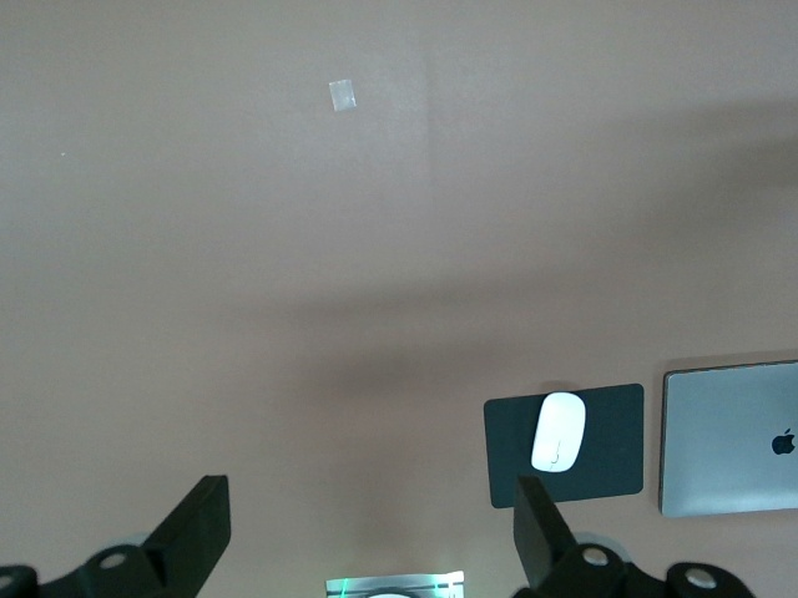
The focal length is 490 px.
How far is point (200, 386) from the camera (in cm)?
61.1
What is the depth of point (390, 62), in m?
0.521
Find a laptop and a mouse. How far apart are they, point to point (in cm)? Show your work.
Laptop: pixel (735, 436), depth ≈ 63.1 cm
Mouse: pixel (559, 432), depth ≈ 61.6 cm
Difference in the image plane ≈ 23.8 cm
Depth difference = 63.1 - 61.6 = 1.5 cm
Distance = √(difference in the image plane² + depth difference²) = √(23.8² + 1.5²) = 23.8 cm
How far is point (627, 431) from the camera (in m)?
0.632
